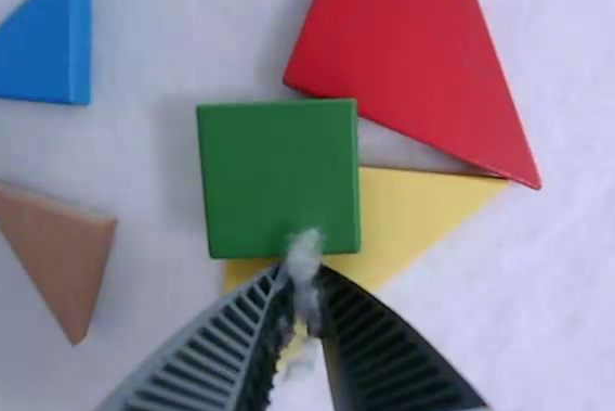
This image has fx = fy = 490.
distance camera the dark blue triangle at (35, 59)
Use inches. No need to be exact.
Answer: 4
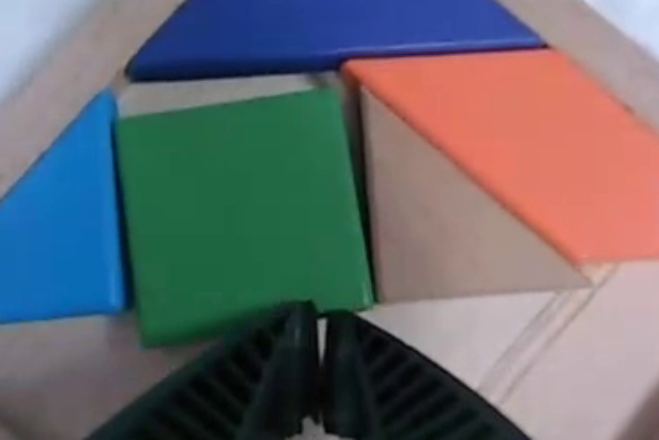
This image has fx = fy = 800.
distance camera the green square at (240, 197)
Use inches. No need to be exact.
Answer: 5
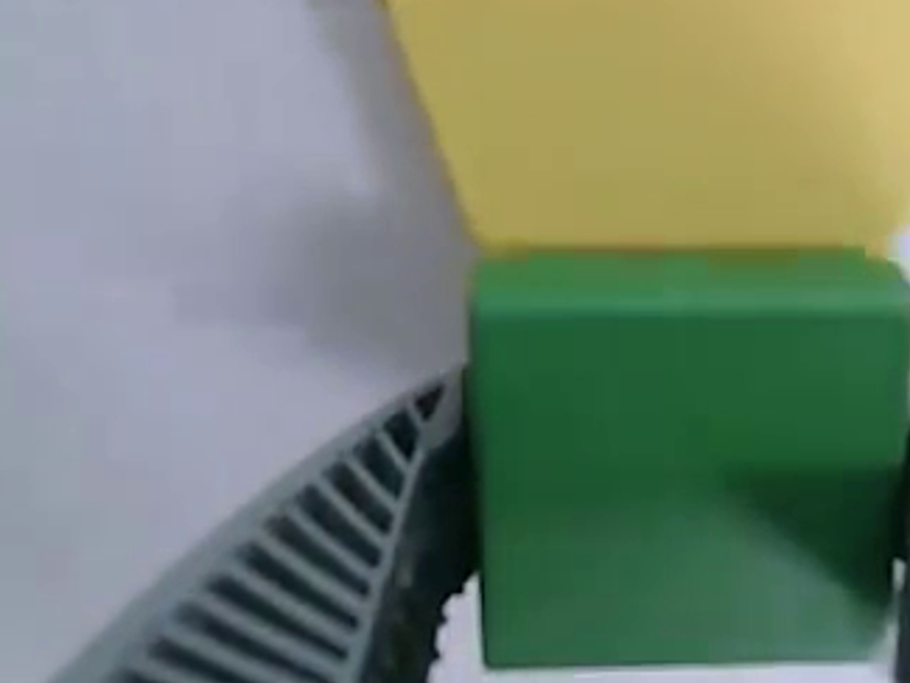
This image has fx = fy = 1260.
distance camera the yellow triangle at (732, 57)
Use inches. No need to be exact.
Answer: 4
